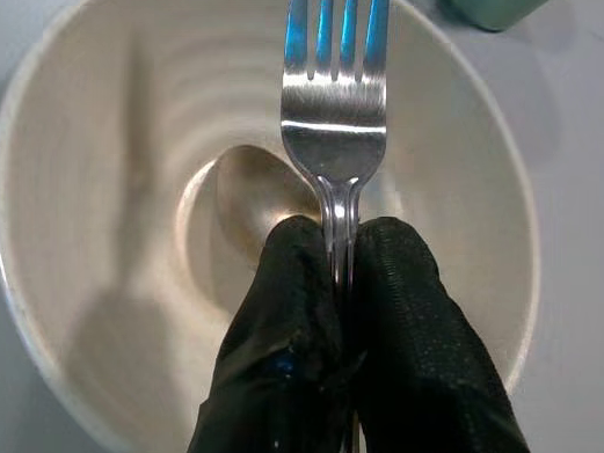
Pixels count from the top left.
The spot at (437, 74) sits 155 millimeters from the camera.
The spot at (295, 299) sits 66 millimeters from the camera.
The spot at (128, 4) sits 118 millimeters from the camera.
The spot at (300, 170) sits 106 millimeters from the camera.
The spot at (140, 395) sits 120 millimeters from the camera.
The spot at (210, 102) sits 160 millimeters from the camera.
